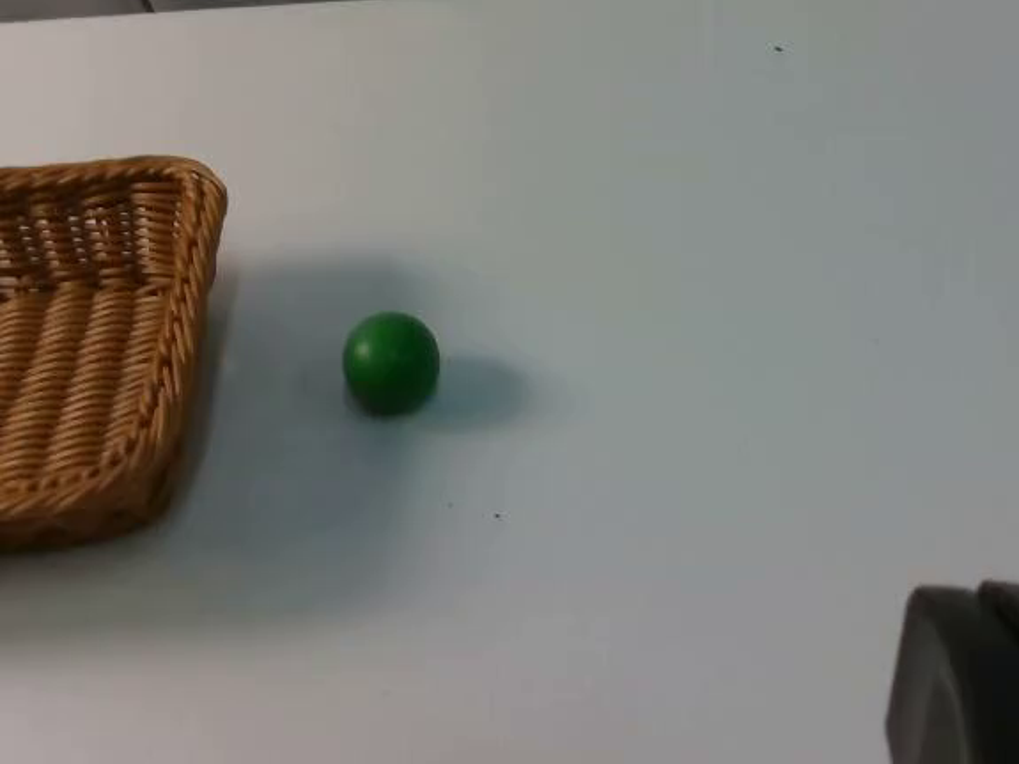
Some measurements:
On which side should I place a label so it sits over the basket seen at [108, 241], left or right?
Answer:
left
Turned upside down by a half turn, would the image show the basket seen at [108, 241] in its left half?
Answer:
no
